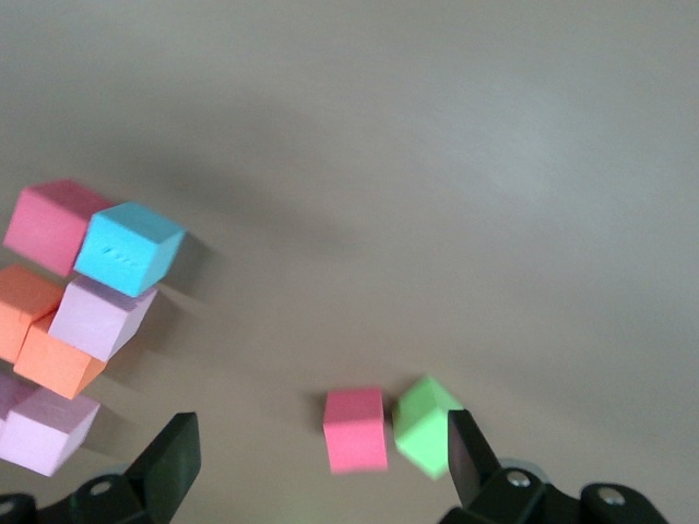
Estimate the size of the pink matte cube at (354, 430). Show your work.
True size ~ 8.1 cm
Opposite edges: (351, 390), (357, 470)
Size in pixels = sqrt((357 - 351)**2 + (470 - 390)**2) = 80 px
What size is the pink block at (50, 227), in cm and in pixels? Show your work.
True size ~ 8.3 cm
Opposite edges: (33, 260), (76, 182)
Size in pixels = sqrt((76 - 33)**2 + (260 - 182)**2) = 89 px
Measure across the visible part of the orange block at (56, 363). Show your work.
True size ~ 7.1 cm
Opposite edges: (27, 335), (82, 388)
Size in pixels = sqrt((82 - 27)**2 + (388 - 335)**2) = 76 px
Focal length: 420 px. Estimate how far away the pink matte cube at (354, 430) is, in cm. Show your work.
Distance from the camera = focal length * true size / size in pixels = 420 * 8.1 / 80 = 42.5 cm
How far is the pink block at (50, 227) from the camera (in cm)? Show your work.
Distance from the camera = focal length * true size / size in pixels = 420 * 8.3 / 89 = 39.2 cm
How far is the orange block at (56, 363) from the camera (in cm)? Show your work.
Distance from the camera = focal length * true size / size in pixels = 420 * 7.1 / 76 = 39.2 cm
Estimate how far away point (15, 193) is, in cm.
41.9
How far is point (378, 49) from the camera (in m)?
0.370
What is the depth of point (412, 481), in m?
0.515
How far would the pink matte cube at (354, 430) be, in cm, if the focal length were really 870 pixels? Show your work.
Distance from the camera = focal length * true size / size in pixels = 870 * 8.1 / 80 = 88.1 cm
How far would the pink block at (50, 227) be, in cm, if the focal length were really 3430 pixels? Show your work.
Distance from the camera = focal length * true size / size in pixels = 3430 * 8.3 / 89 = 319.9 cm
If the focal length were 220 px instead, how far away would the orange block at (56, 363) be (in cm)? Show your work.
Distance from the camera = focal length * true size / size in pixels = 220 * 7.1 / 76 = 20.6 cm
